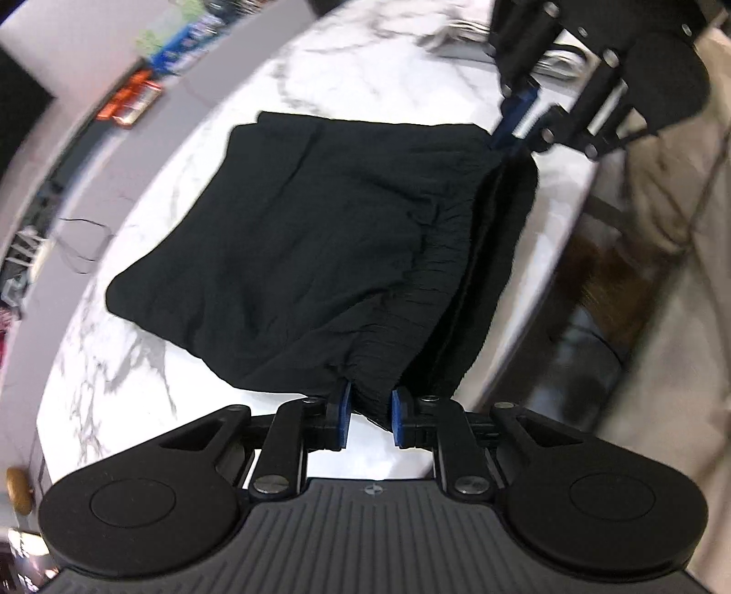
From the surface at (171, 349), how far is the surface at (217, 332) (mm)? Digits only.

100

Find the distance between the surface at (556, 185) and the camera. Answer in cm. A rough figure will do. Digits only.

24

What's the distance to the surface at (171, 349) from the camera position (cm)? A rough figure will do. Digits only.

30

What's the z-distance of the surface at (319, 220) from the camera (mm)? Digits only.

261

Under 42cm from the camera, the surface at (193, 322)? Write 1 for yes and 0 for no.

1

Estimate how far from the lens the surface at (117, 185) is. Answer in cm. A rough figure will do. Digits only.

107

